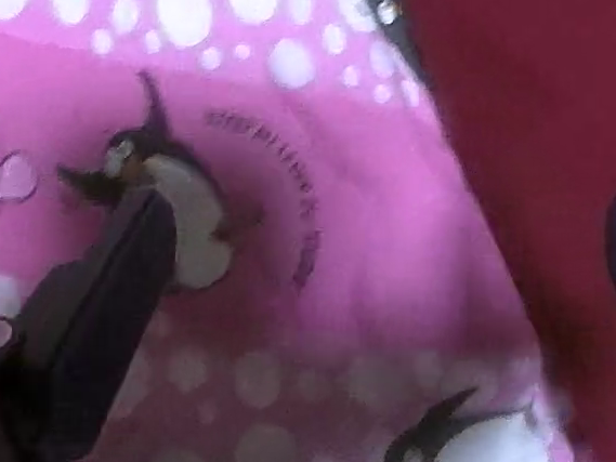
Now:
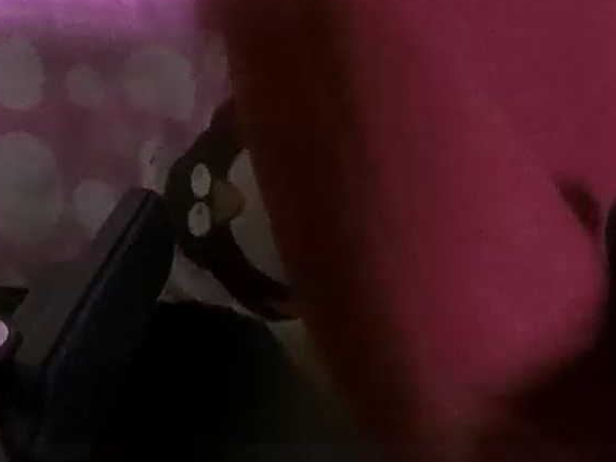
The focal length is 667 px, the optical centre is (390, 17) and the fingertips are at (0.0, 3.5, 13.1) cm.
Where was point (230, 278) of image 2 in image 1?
out of view
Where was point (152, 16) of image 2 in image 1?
[369, 335]
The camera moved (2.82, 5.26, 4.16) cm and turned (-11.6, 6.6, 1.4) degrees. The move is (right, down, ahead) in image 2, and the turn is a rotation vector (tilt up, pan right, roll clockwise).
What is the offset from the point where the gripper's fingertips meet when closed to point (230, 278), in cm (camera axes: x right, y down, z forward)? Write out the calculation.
Match in image 1: out of view, so can't triangulate
Depth ≈ 12.4 cm
Right of the camera ≈ -3.2 cm
Down from the camera ≈ 5.3 cm
Offset = (right, down, depth) - fingertips = (-3.2, 5.3, 12.4) - (0.0, 3.5, 13.1) = (-3.2, 1.8, -0.7) cm
Is that point where the fingertips would close? maybe
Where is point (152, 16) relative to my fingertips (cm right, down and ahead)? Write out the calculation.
Match in image 1: (369, 335)
Lens distortion: too large to triangulate
Depth ≈ 14.0 cm
Right of the camera ≈ -5.2 cm
Down from the camera ≈ 0.0 cm
Offset = (right, down, depth) - fingertips = (-5.2, 0.0, 14.0) - (0.0, 3.5, 13.1) = (-5.2, -3.5, 0.9) cm
Is that point where the fingertips would close? no
